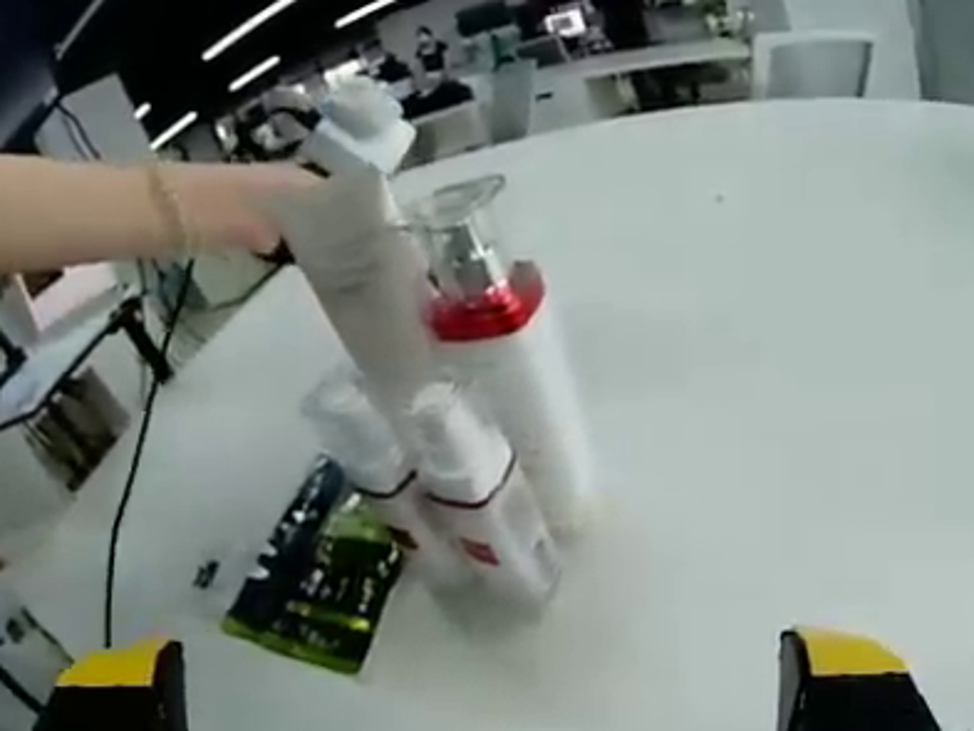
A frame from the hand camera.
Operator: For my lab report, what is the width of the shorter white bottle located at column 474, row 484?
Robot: Approximately 0.033 m.
